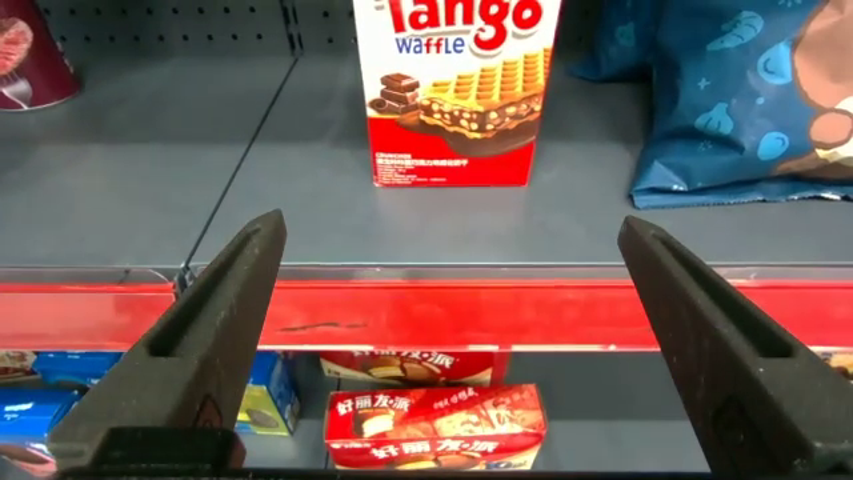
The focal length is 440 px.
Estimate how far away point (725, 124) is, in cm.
23.6
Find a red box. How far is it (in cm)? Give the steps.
Position in the image: (457, 427)
Edge pixels: (325, 427), (545, 427)
Size in pixels = 545 - 325 = 220 px
True size: about 24.4 cm
Depth = focal length * true size / size in pixels = 440 * 24.4 / 220 = 48.8 cm
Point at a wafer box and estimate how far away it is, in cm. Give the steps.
Position in the image: (455, 54)
Edge pixels: (365, 93), (544, 93)
Size in pixels = 544 - 365 = 179 px
True size: about 10.4 cm
Depth = focal length * true size / size in pixels = 440 * 10.4 / 179 = 25.6 cm
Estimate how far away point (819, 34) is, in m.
0.213
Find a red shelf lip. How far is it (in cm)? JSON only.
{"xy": [433, 314], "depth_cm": 23.1}
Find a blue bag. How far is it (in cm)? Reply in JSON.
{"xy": [751, 144], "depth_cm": 23.1}
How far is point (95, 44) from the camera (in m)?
0.432
